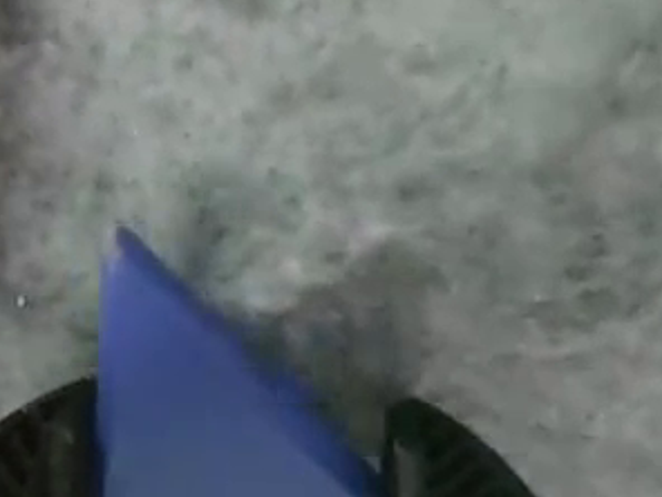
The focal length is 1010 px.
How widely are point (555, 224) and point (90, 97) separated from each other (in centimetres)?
5.7

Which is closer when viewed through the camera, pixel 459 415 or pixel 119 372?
pixel 119 372

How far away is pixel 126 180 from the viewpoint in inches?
4.57

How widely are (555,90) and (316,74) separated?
0.027 meters

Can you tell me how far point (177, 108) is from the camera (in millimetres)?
113

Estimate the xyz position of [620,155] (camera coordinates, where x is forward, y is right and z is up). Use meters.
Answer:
(0.123, 0.033, 0.011)

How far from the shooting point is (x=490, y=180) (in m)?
0.122

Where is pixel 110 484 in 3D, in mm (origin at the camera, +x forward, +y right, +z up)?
(115, -25, -27)

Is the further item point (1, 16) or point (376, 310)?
point (376, 310)

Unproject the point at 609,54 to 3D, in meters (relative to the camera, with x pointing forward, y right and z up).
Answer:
(0.117, 0.030, 0.021)

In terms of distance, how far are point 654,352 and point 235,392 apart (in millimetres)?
57

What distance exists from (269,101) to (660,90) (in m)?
0.044

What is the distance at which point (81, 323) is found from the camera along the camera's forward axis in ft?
0.403

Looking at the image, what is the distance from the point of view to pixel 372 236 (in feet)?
0.406

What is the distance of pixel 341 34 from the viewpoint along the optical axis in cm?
11.2

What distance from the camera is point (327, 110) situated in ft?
0.379

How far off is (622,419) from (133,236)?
6.9 centimetres

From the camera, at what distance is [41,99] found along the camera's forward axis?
0.363 feet

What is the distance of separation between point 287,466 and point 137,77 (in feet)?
0.154

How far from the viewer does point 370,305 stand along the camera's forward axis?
0.419 ft

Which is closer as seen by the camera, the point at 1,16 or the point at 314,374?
the point at 1,16
